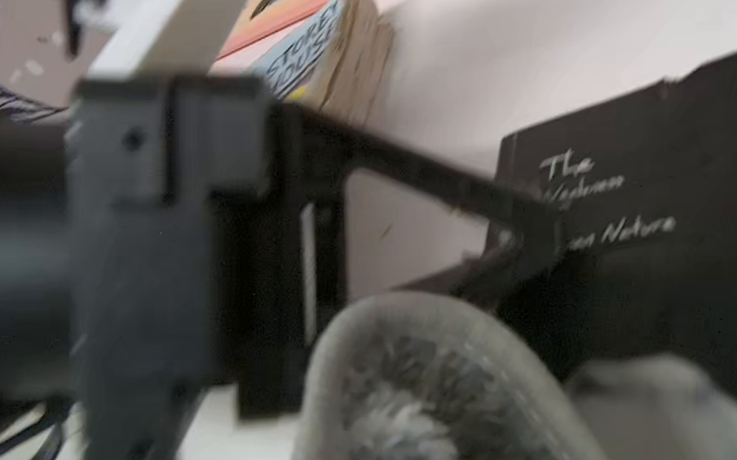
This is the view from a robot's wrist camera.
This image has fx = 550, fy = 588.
1. How distant is the surface at (563, 81) from the surface at (444, 194), in centimeters? A rough figure will do.
9
2. Find the depth of the surface at (664, 135). [centimeters] A rough figure will do.
15
3. What's the depth of the surface at (681, 148) in this frame, in centimeters? A rough figure will do.
14
4. What's the camera's distance to the surface at (524, 137), in centimeters? A rough figure will do.
19
5. Find the real distance, not the image one, between the surface at (664, 135) and the surface at (731, 374). [centimeters] A rough figure will do.
7
6. For the log: distance between the surface at (331, 12) and the surface at (681, 148), in centimeters? A rough figure will do.
20
7. I'd like to know which is nearer the camera: the surface at (731, 374) or the surface at (563, 81).
surface at (731, 374)
